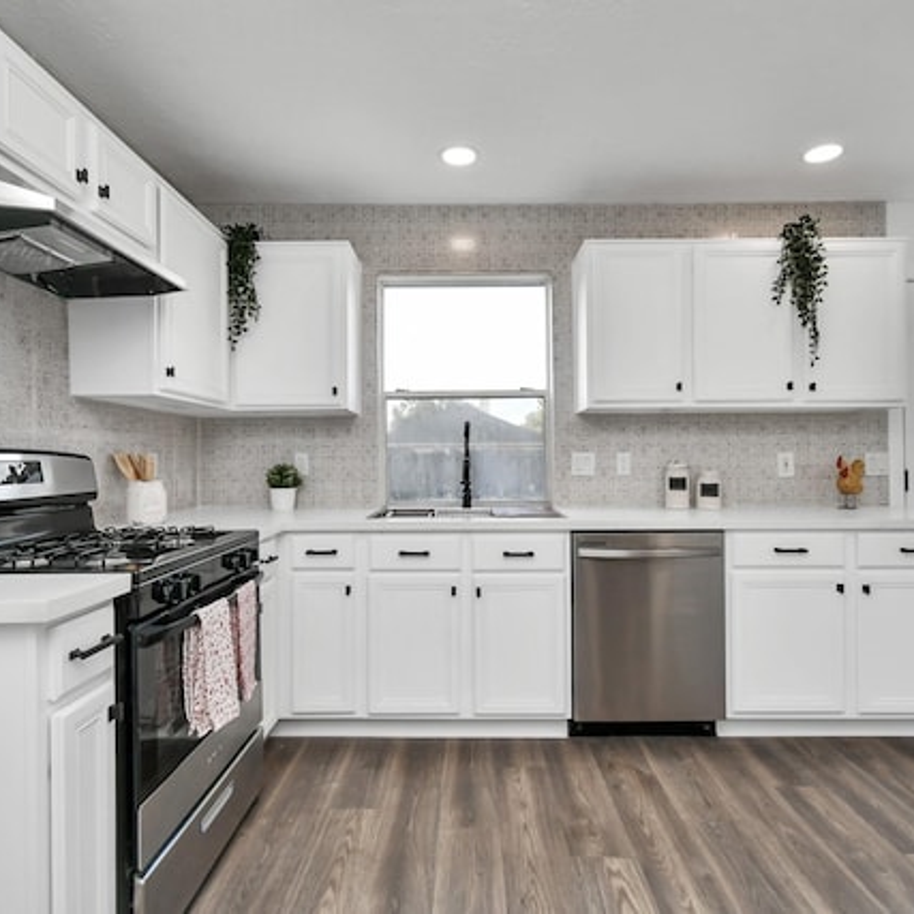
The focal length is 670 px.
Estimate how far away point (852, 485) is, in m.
3.23
